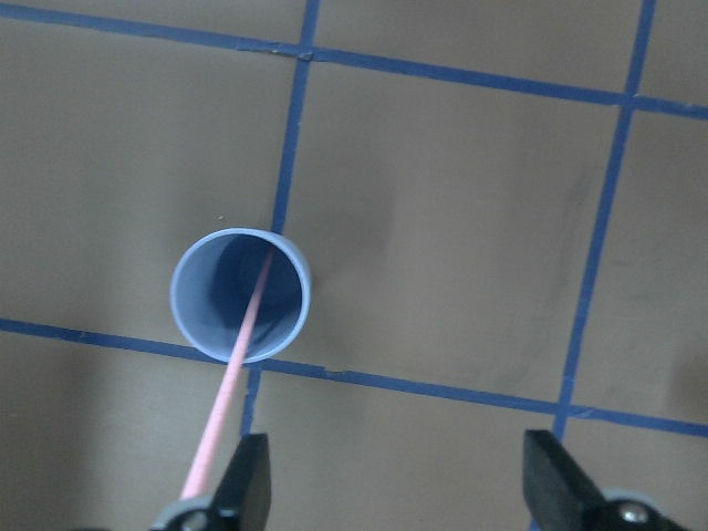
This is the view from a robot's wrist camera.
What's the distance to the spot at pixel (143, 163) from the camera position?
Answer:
About 39.1 centimetres
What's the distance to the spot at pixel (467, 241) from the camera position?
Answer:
About 39.3 centimetres
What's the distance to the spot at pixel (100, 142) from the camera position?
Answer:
About 39.0 centimetres
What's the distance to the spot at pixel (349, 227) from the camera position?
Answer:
About 39.3 centimetres
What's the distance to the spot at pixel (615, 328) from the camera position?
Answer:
About 39.7 centimetres
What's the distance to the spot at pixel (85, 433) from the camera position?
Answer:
About 41.6 centimetres
